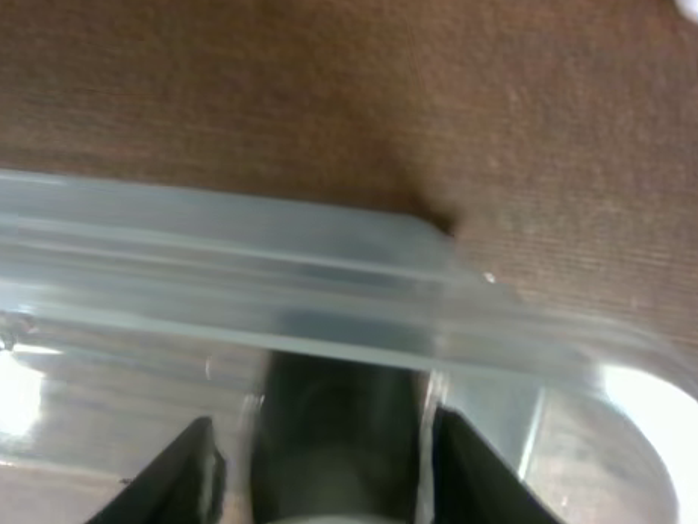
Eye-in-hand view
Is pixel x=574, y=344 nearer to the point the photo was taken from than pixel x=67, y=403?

yes

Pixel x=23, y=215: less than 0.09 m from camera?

no

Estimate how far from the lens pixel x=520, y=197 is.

0.144 m

